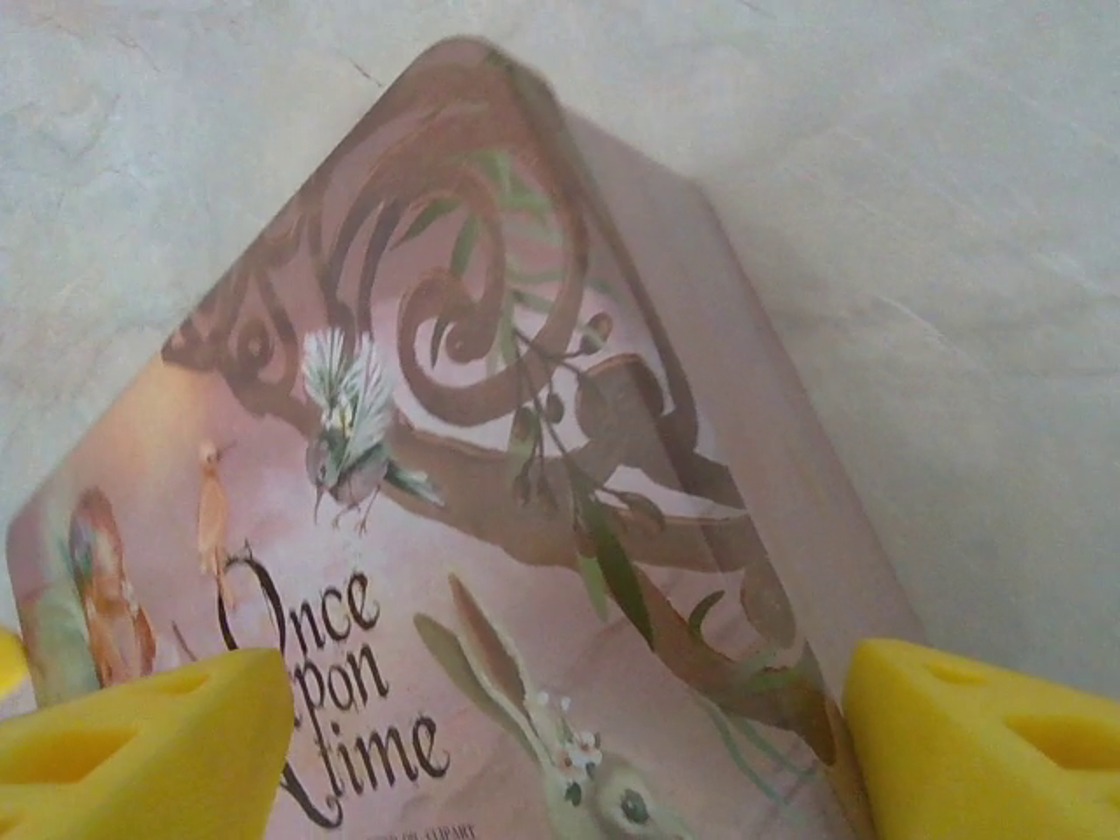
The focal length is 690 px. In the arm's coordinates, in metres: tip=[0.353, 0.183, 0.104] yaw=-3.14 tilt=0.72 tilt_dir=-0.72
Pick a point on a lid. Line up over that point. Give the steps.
Lid: at (508, 525)
Going straight down, the gripper lands at: (585, 668)
Offset right in the image: about -0.014 m
Offset up in the image: about 0.019 m
Image right, in the arm's axes = (cos(yaw), sin(yaw)) = (cos(-3.14), sin(-3.14)) = (-1.000, -0.002)
Image up, in the arm's axes = (-sin(yaw), cos(yaw)) = (0.002, -1.000)
Move = offset right * image right + offset up * image up = -0.014 * (-1.000, -0.002) + 0.019 * (0.002, -1.000) = (0.014, -0.019) m
Target = tip + move = (0.353, 0.183) + (0.014, -0.019) = (0.367, 0.164) m
Length of the move = sqrt(0.014^2 + (-0.019)^2) = 0.024 m
Lined up before the move (within 0.02 m)? 0.024 >= 0.02, so no
